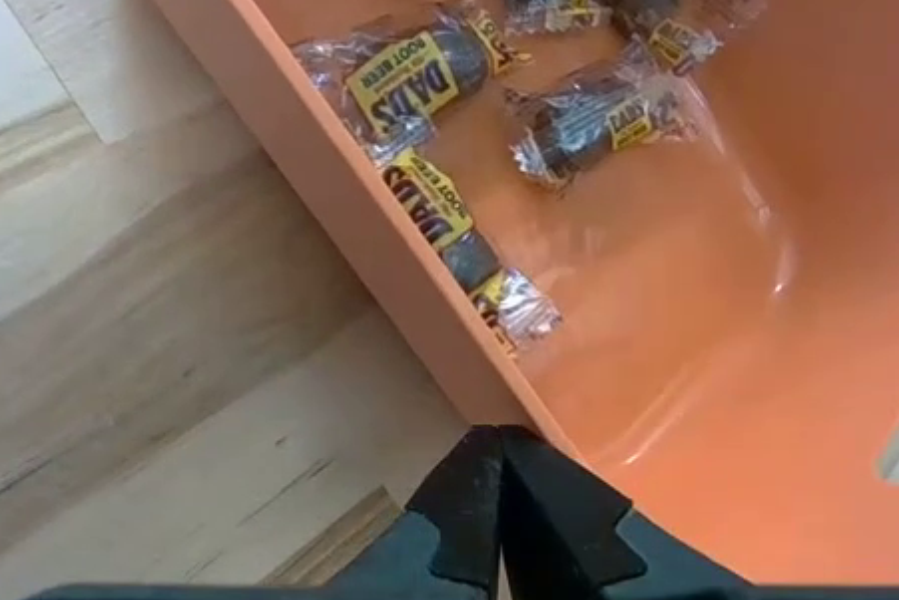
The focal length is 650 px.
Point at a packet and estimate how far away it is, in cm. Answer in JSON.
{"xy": [610, 110], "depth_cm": 17.4}
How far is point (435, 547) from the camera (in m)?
0.065
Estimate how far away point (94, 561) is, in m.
0.121
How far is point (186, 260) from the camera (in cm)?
13.5
